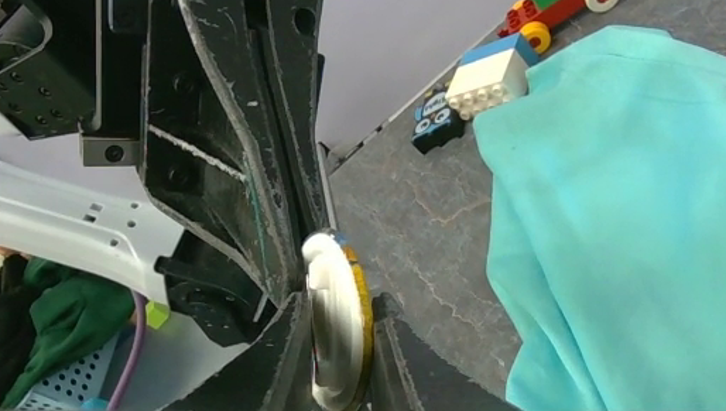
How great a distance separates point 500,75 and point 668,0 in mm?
134

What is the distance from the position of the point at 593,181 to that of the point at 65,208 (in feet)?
1.182

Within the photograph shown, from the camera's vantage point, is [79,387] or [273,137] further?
[79,387]

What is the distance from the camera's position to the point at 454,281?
0.453m

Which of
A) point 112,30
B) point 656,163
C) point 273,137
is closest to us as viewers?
point 273,137

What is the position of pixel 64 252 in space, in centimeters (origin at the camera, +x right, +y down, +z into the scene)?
(-21.5, 3.4, 43.2)

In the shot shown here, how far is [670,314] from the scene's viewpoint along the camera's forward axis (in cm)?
31.1

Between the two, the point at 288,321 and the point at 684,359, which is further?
the point at 684,359

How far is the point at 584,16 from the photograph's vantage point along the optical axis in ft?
1.765

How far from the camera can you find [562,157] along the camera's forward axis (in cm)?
42.1

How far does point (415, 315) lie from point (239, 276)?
135mm

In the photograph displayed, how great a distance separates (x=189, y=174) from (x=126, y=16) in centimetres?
5.0

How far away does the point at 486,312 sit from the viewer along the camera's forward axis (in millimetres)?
413

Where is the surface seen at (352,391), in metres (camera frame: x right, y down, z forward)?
(-0.002, 0.039, 0.127)

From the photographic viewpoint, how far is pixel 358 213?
1.985 feet

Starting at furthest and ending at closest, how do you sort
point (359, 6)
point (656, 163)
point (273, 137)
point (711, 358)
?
point (359, 6), point (656, 163), point (711, 358), point (273, 137)

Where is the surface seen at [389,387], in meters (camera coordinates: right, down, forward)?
(0.004, 0.028, 0.091)

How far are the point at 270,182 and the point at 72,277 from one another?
70.3 centimetres

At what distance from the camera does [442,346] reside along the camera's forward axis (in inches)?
16.59

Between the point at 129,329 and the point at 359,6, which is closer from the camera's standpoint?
the point at 359,6

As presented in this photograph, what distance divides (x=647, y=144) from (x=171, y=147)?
29.8 centimetres

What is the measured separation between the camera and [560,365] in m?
0.326

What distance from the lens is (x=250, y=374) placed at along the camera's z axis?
9.2 cm
